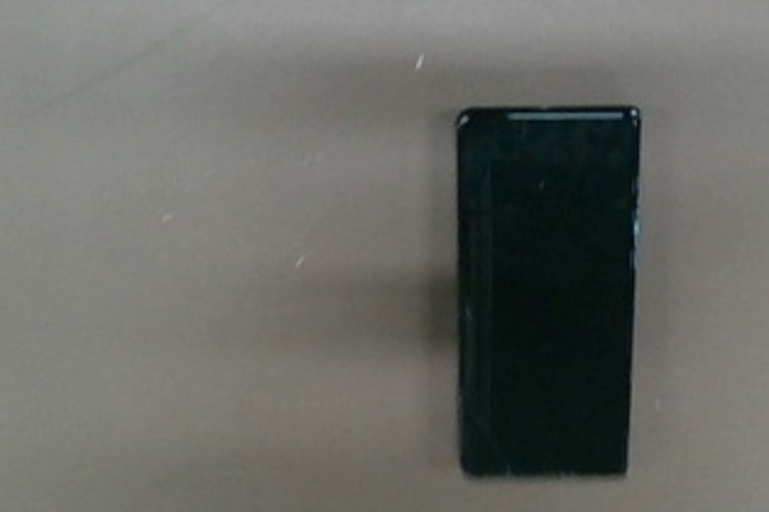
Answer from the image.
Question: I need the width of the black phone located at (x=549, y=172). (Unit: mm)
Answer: Somewhere near 69 mm.

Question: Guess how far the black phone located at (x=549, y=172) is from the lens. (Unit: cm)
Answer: I'd say 37.0 cm.

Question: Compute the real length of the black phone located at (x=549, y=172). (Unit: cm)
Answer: around 15.6 cm

